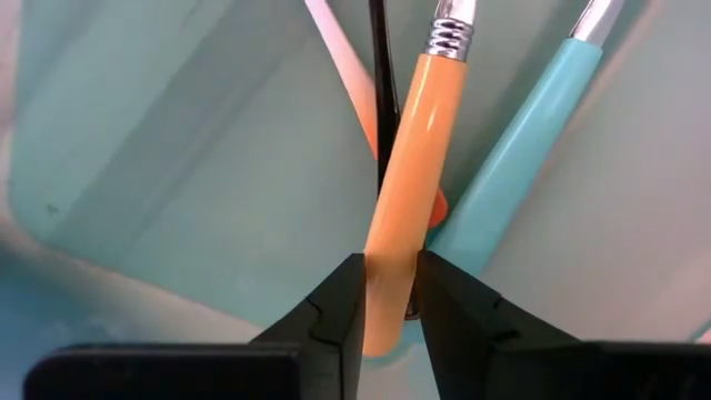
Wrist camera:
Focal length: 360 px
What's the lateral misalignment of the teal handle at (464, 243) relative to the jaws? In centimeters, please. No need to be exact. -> 2 cm to the right, more or less.
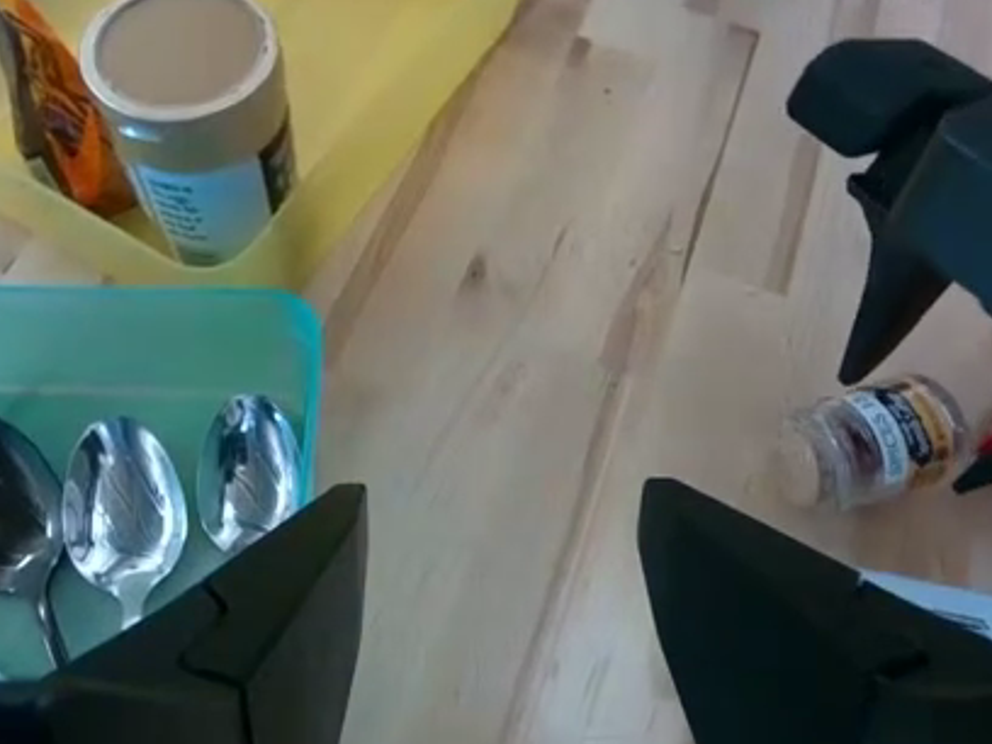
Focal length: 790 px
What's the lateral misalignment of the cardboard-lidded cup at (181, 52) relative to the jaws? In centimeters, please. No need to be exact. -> 9 cm to the left, more or less.
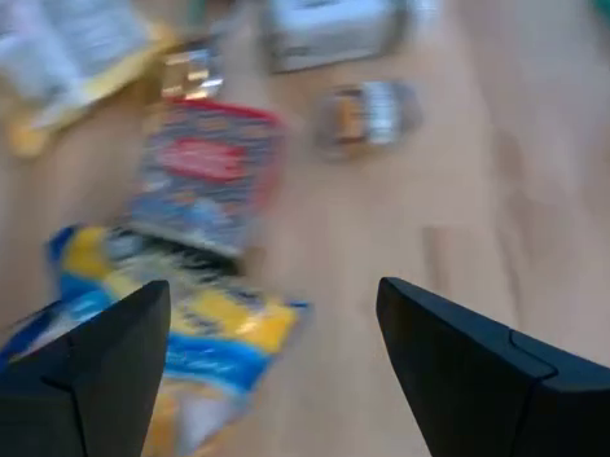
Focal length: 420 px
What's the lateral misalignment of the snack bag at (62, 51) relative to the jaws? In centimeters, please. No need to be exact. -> 12 cm to the left, more or less.
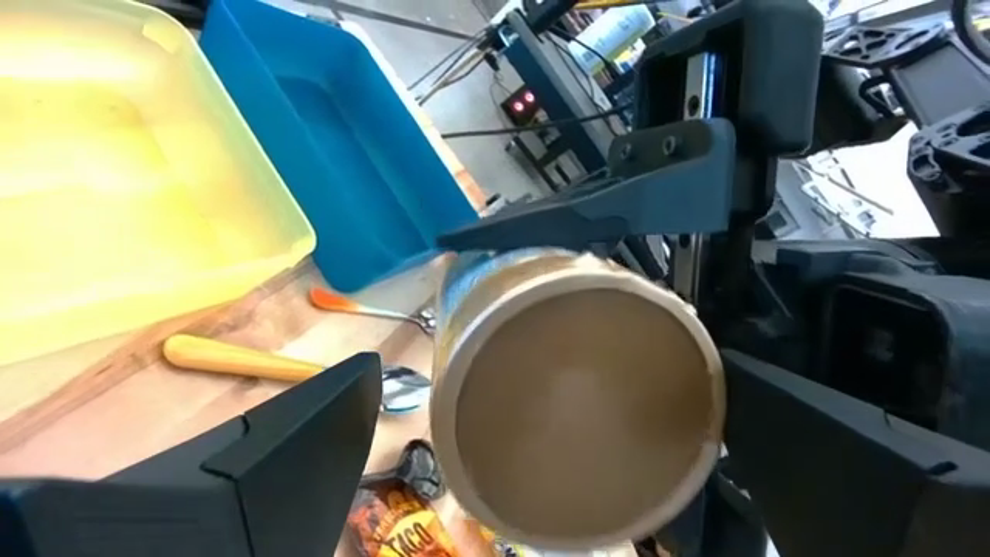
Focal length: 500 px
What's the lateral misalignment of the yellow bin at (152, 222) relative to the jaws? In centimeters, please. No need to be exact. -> 23 cm to the left, more or less.
